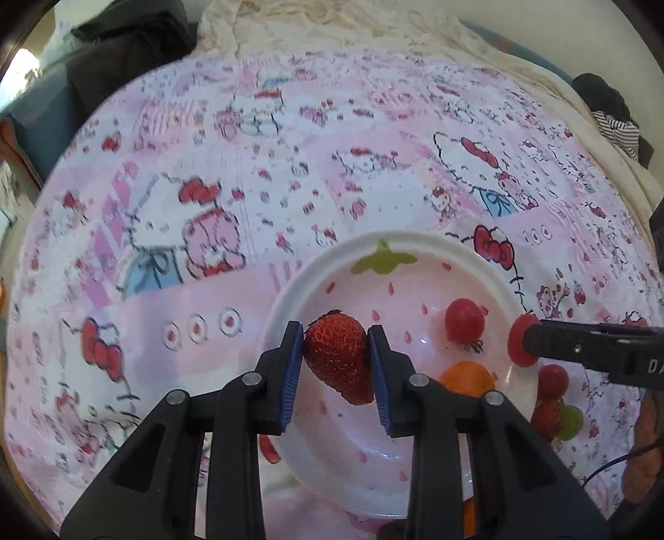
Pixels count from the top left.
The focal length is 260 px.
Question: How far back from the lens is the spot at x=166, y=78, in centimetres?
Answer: 27.3 centimetres

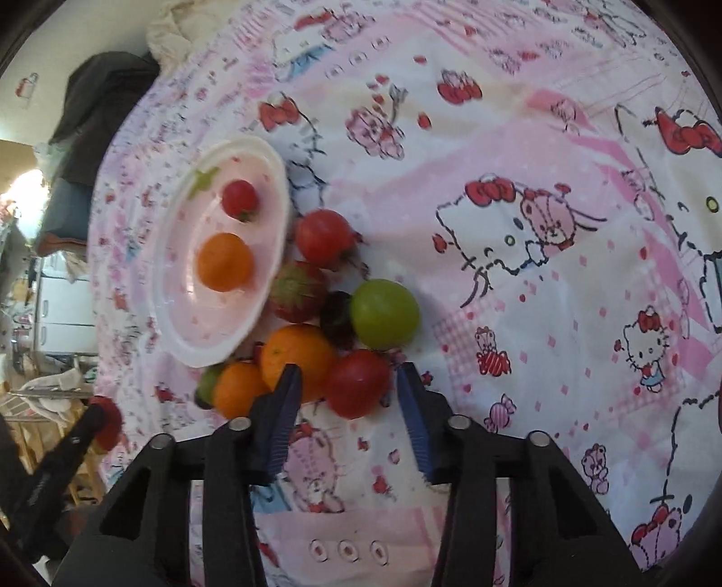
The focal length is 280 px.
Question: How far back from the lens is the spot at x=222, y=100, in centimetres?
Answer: 25.2 centimetres

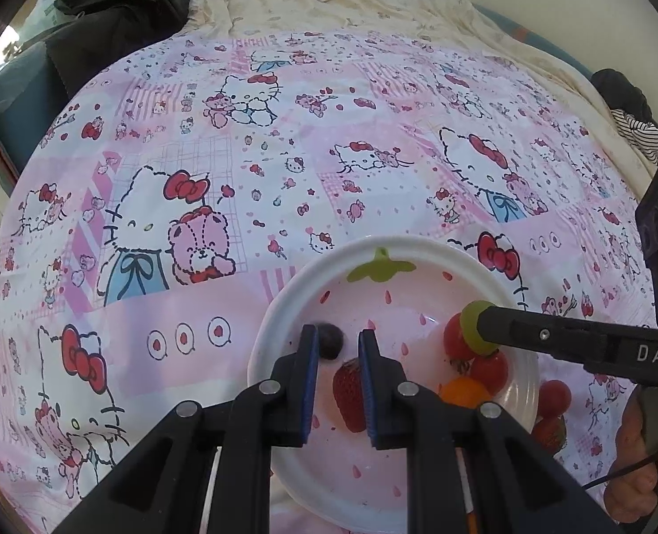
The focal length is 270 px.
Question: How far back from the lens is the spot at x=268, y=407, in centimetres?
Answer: 7.1 centimetres

